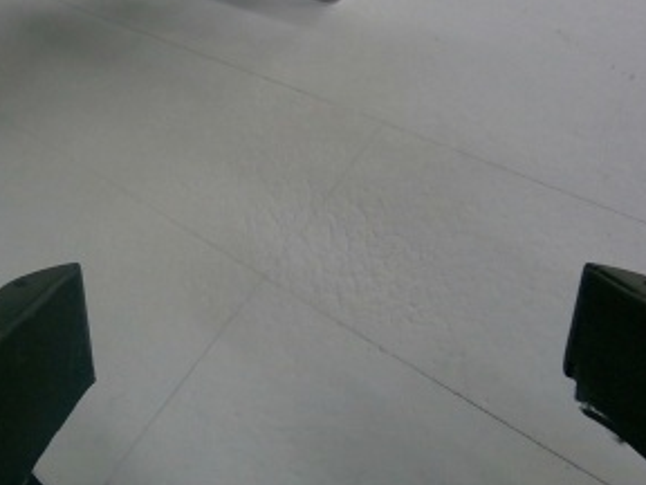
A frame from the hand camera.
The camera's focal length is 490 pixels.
- Which lies at a shorter distance from the camera: the point at [52, 129] or the point at [54, 254]?
- The point at [54, 254].
- How far from the camera would you say the point at [622, 337] is?
- Approximately 0.082 meters.
- Which of the point at [106, 400] or the point at [95, 5] is the shorter distance from the camera?
- The point at [106, 400].
- In this picture, how far from the camera is the point at [324, 414]?
- Approximately 0.167 meters.
- What's the distance to the point at [187, 266] from the camera position?
- Approximately 0.204 meters.
